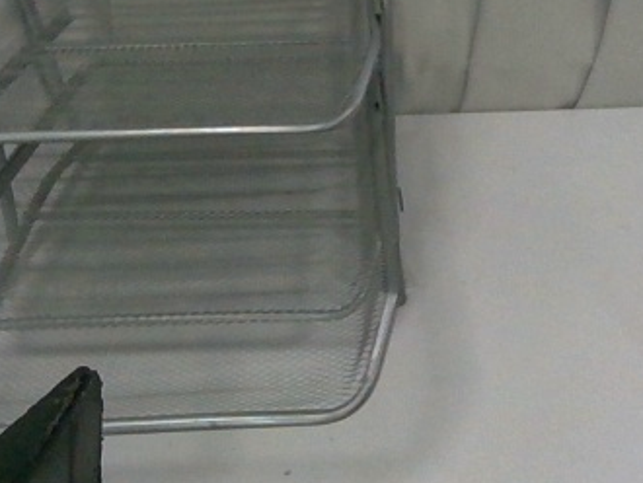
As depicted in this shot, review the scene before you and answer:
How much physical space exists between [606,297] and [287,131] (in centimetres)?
26.5

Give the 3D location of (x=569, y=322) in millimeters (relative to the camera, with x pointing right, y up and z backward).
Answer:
(161, -52, -505)

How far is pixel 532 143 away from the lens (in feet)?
2.31

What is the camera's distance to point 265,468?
1.372 feet

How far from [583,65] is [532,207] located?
18.7 centimetres

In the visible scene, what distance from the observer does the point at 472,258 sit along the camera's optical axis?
1.854ft

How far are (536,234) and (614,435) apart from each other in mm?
193

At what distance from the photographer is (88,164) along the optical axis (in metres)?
0.69

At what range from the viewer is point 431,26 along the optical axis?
2.264 feet

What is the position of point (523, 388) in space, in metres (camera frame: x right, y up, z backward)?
(0.118, -0.086, -0.459)

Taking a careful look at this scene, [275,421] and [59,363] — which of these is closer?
[275,421]

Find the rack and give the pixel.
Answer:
(149, 148)

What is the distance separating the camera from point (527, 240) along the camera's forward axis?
1.911 ft

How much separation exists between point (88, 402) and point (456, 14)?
0.65 meters

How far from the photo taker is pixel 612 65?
0.72 m

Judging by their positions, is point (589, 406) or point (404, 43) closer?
point (589, 406)

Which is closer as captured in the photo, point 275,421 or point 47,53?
point 275,421

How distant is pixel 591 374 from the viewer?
0.47 meters
